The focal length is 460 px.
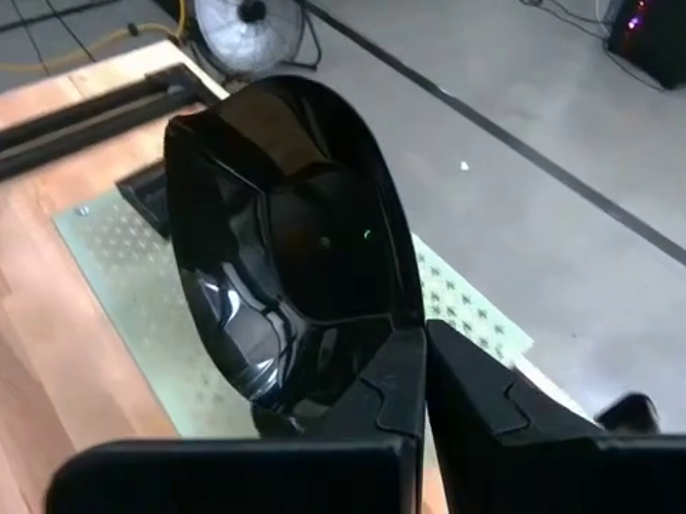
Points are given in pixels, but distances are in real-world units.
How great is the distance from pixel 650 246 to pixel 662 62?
1.227m

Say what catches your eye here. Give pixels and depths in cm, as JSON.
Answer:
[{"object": "glossy black mini plate", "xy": [293, 244], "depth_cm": 14.8}]

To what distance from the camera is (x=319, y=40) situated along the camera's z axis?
8.155 feet

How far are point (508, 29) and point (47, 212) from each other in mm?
2718

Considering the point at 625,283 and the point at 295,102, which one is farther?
the point at 625,283

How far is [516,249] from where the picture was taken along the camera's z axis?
5.337ft

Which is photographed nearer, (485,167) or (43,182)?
(43,182)

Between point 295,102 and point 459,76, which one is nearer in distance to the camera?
point 295,102

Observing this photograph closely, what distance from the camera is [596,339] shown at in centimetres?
140.4

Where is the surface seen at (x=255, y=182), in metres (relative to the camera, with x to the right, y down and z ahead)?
(-0.028, -0.024, 0.152)

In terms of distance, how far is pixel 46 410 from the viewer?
428 mm

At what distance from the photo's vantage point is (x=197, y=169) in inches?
6.29

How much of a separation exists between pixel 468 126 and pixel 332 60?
80.7cm

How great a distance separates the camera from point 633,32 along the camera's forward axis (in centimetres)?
230.8

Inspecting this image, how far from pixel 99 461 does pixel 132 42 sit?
2838 mm

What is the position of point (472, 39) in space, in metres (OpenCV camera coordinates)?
(0.723, -1.215, 2.521)

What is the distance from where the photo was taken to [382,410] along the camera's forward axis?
0.064m

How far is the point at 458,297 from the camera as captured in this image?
335 millimetres
